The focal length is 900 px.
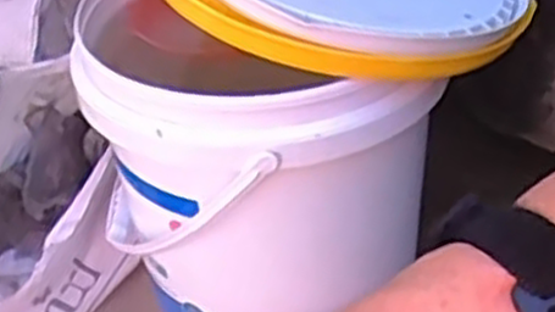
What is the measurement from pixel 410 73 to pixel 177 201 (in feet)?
0.683

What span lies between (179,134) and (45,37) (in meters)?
0.541

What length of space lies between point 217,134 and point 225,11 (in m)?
0.083

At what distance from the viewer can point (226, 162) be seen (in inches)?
24.98

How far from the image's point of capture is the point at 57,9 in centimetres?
113.9

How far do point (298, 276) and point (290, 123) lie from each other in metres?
0.184

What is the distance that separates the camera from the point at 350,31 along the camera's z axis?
1.938ft

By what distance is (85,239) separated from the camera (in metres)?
0.909

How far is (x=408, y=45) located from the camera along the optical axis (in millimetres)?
599

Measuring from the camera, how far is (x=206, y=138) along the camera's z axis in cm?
63.1

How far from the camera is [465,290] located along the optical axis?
24.1cm

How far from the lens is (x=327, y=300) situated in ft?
2.535

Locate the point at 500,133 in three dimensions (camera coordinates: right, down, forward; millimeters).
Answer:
(269, -27, 1070)

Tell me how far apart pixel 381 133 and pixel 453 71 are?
0.068m

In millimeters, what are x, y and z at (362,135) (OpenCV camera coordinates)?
(61, -14, 641)

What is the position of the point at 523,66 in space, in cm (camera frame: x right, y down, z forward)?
(25.9, -9.4, 93.5)

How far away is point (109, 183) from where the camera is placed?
0.839 metres
